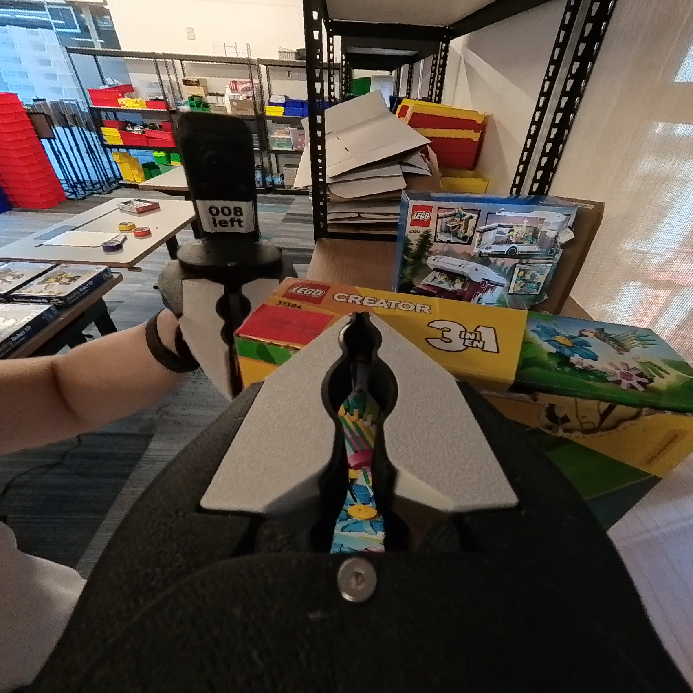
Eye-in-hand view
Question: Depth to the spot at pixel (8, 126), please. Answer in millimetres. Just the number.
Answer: 4466

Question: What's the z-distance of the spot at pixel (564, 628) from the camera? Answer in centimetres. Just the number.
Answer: 4.3

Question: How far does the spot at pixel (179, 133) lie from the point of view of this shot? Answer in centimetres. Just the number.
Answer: 20.4

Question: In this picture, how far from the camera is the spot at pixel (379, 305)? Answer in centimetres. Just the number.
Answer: 16.4

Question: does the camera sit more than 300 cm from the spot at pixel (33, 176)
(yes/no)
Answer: yes

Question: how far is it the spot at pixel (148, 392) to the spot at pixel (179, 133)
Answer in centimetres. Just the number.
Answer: 29.1

